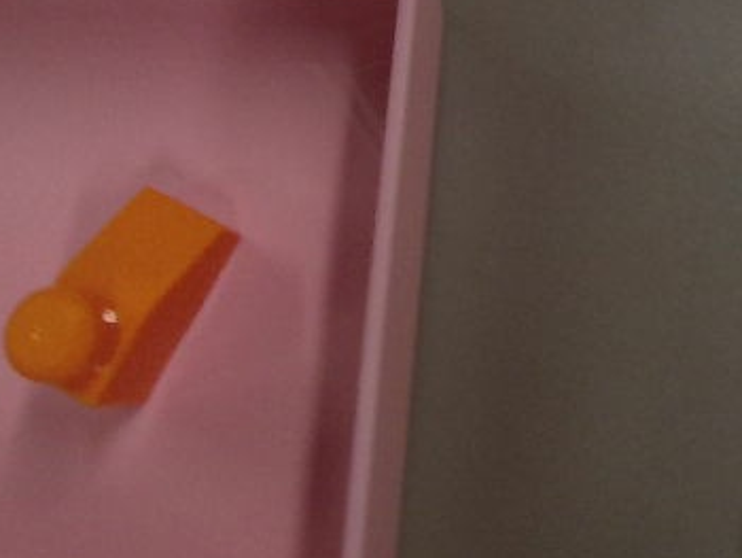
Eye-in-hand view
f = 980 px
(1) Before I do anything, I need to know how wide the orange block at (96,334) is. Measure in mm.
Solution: The orange block at (96,334): about 40 millimeters.
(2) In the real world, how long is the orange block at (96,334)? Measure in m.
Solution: Around 0.062 meters long.
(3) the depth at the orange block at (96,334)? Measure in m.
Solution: The camera is 0.284 meters from the orange block at (96,334).
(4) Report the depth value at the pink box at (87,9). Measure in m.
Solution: I'd say 0.332 meters.
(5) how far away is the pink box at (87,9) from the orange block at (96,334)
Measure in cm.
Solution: About 11.4 centimeters.
